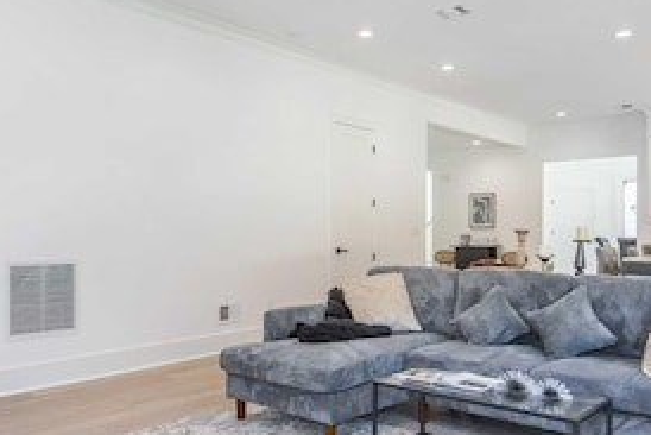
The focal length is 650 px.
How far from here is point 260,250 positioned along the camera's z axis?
6348 mm

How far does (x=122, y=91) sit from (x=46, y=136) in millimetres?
757

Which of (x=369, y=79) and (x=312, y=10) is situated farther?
(x=369, y=79)

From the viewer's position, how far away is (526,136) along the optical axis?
37.3 ft

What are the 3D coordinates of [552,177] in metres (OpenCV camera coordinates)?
(3.95, -0.69, 11.48)

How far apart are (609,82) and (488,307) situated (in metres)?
5.13

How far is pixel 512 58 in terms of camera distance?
7.07m

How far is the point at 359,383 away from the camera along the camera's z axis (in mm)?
3625

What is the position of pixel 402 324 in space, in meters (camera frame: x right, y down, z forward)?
(0.53, 0.74, 4.49)

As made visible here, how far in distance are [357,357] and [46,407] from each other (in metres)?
2.10

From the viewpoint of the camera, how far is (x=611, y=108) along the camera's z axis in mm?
9749

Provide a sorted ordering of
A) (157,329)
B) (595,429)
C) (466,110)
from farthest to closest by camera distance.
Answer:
(466,110)
(157,329)
(595,429)

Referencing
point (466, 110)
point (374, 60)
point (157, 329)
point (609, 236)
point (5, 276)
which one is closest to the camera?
point (5, 276)

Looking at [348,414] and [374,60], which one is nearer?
[348,414]

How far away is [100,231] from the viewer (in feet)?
16.5

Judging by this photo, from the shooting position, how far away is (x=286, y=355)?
3732 mm

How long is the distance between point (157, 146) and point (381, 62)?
2.93 metres

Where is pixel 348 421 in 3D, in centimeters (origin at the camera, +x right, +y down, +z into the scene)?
(13, 121, 383)

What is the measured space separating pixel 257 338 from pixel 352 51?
308cm

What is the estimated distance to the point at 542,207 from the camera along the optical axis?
37.0 ft

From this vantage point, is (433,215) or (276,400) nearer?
(276,400)

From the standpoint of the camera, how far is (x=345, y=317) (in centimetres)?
455

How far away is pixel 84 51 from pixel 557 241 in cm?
897
